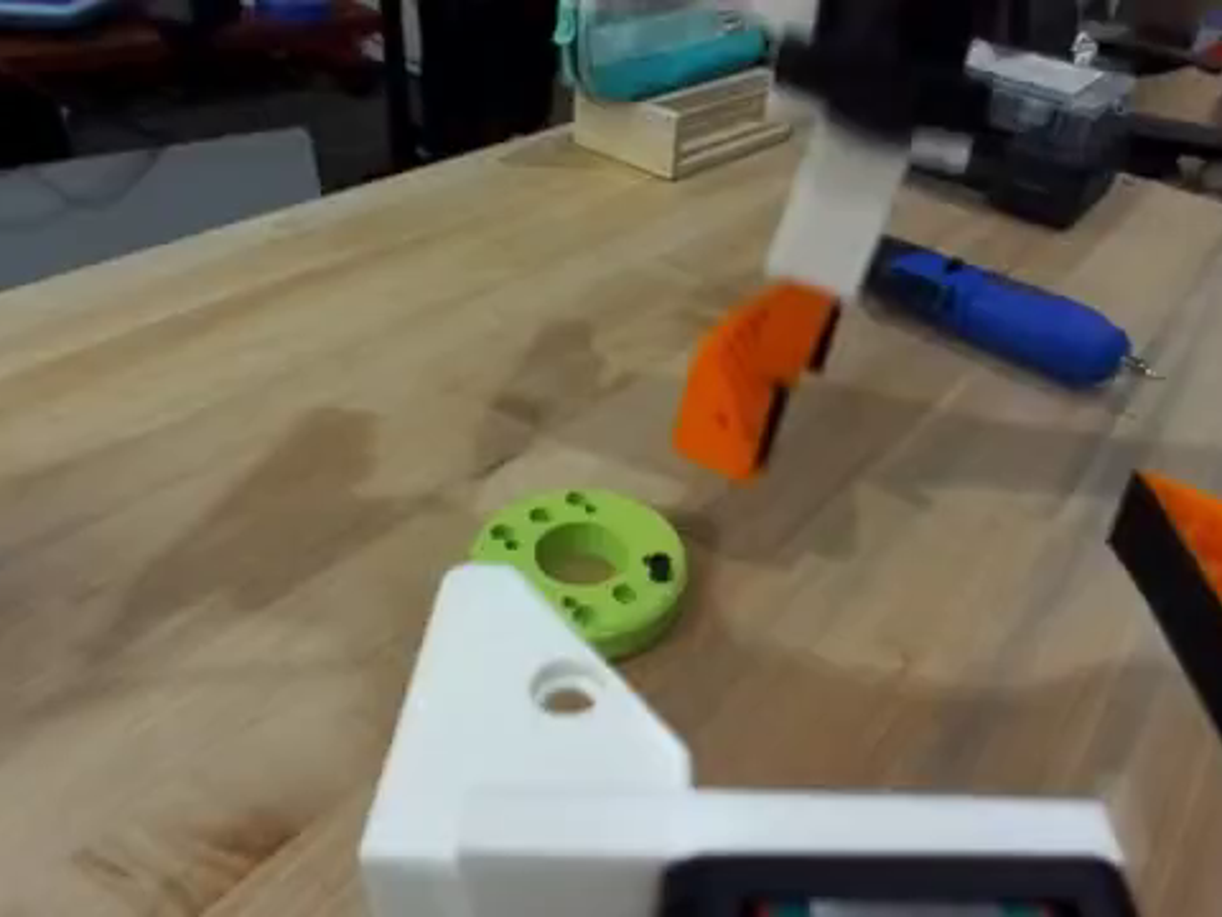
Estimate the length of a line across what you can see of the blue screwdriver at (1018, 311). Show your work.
Actual size ≈ 4.4 cm
Endpoints: (1000, 355), (1029, 287)
Size in pixels = √((1029 - 1000)² + (355 - 287)²) = 74 px
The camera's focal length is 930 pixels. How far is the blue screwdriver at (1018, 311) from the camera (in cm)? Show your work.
Distance from the camera = focal length × actual size / size in pixels = 930 × 4.4 / 74 = 55.3 cm
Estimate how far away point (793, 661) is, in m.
0.376
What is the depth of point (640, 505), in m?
0.410
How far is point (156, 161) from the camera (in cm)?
141.6
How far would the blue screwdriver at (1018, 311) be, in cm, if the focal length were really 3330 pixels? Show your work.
Distance from the camera = focal length × actual size / size in pixels = 3330 × 4.4 / 74 = 198.0 cm
